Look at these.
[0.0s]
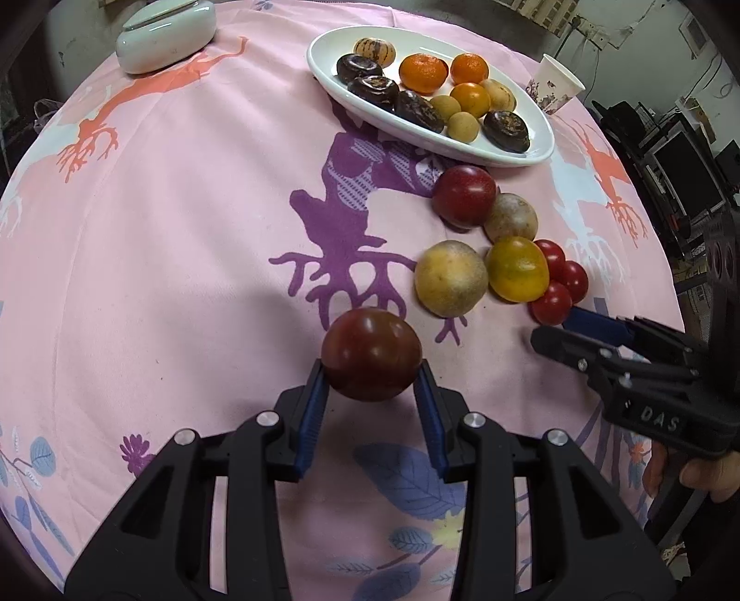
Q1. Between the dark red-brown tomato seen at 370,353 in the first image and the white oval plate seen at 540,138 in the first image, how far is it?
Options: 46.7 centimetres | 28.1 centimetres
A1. 28.1 centimetres

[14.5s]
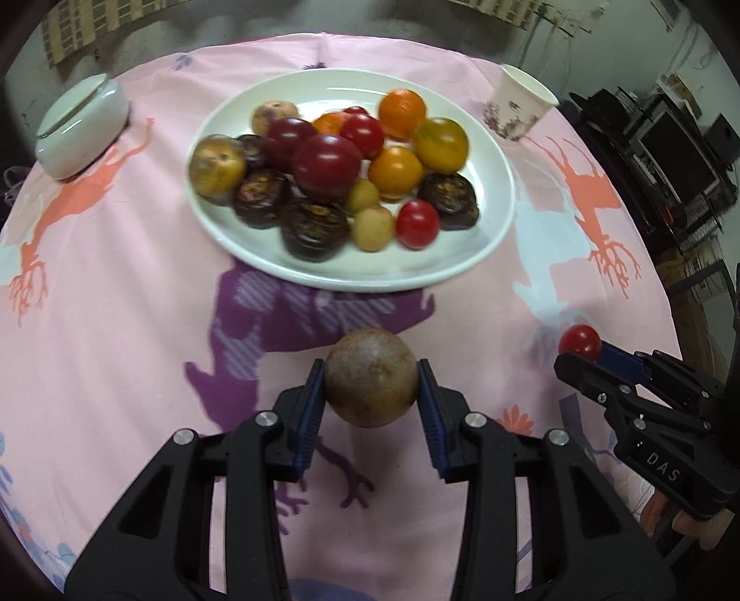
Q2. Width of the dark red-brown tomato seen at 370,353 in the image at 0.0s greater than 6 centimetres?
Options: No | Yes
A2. No

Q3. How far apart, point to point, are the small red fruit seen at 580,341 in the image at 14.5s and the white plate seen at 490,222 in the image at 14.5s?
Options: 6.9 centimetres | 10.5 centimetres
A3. 10.5 centimetres

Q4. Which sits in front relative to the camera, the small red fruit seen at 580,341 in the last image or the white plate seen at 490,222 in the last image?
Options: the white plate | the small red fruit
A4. the small red fruit

